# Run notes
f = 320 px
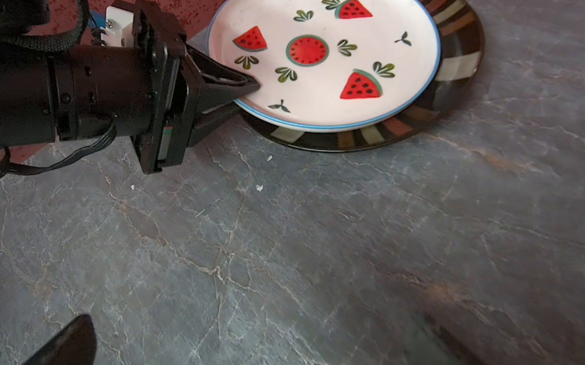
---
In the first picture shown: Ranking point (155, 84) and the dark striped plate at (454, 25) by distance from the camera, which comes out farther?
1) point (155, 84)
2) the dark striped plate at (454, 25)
2
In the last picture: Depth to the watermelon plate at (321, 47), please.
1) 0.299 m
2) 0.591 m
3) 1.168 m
1
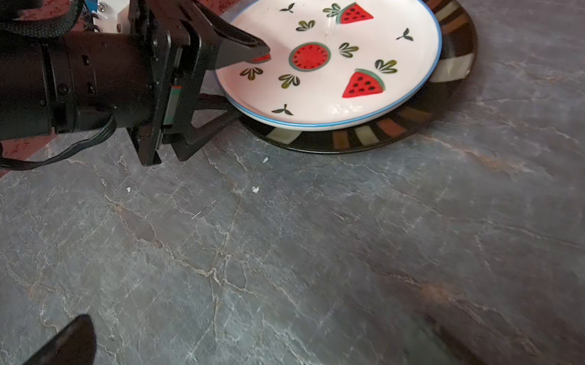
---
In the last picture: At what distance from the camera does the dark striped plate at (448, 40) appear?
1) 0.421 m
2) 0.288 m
2
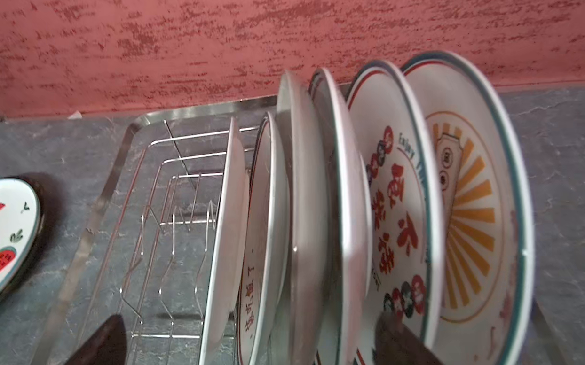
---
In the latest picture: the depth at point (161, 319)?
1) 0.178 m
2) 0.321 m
2
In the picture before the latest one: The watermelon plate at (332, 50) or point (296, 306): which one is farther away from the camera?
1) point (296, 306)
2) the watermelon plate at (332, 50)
2
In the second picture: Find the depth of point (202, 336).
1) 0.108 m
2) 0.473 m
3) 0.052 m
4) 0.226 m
4
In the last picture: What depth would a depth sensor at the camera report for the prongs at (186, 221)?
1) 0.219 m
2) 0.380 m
2
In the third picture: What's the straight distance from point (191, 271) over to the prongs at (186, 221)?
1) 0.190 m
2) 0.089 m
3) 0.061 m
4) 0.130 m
3
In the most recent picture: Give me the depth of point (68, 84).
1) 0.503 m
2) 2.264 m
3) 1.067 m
1
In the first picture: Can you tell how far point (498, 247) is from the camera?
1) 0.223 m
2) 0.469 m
1
